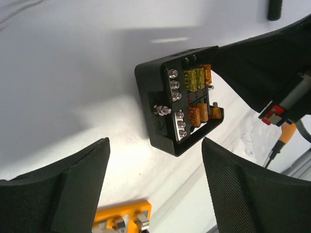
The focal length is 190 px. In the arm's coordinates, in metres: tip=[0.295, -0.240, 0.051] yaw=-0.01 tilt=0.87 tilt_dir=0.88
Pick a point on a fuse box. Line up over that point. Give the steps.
Fuse box: at (182, 102)
Where the gripper would land: (122, 127)
Gap right in the image: about 0.044 m
Gap up in the image: about 0.025 m
Image right, in the arm's axes = (cos(yaw), sin(yaw)) = (cos(-0.01), sin(-0.01)) = (1.000, -0.010)
Image up, in the arm's axes = (-sin(yaw), cos(yaw)) = (0.010, 1.000)
Move = gap right * image right + gap up * image up = 0.044 * (1.000, -0.010) + 0.025 * (0.010, 1.000) = (0.044, 0.025) m
New position = tip + move = (0.295, -0.240) + (0.044, 0.025) = (0.339, -0.215) m
Length of the move = sqrt(0.044^2 + 0.025^2) = 0.051 m
Already lined up (within 0.02 m)? 0.051 >= 0.02, so no
